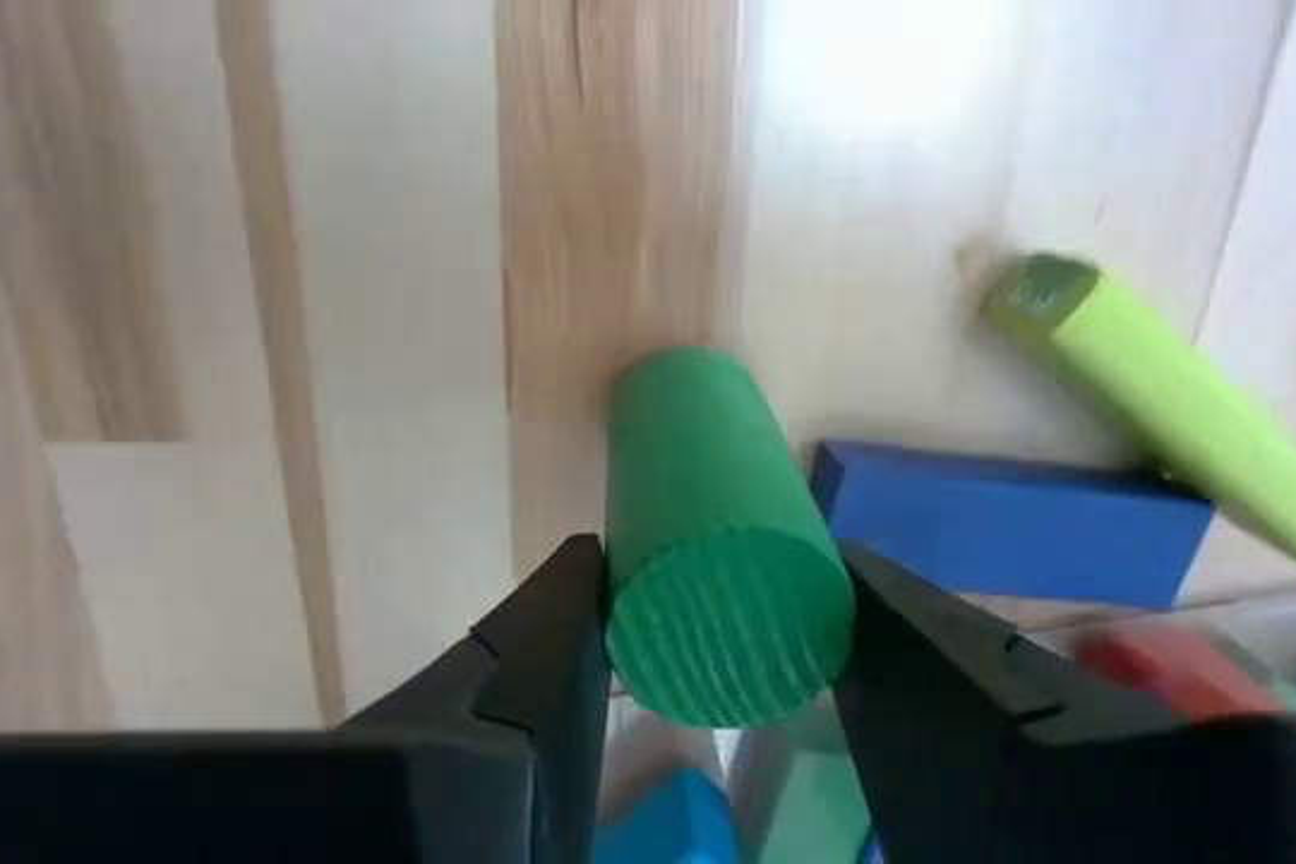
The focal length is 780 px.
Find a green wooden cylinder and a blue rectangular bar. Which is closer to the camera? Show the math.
Green wooden cylinder: pixel (711, 534), depth ≈ 8.5 cm
Blue rectangular bar: pixel (1014, 522), depth ≈ 14.4 cm
Comparison: 8.5 < 14.4
Closer: green wooden cylinder
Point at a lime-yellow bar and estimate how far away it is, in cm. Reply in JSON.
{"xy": [1174, 411], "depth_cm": 12.8}
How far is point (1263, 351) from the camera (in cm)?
15.0
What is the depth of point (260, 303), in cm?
13.7
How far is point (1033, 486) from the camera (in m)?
0.142
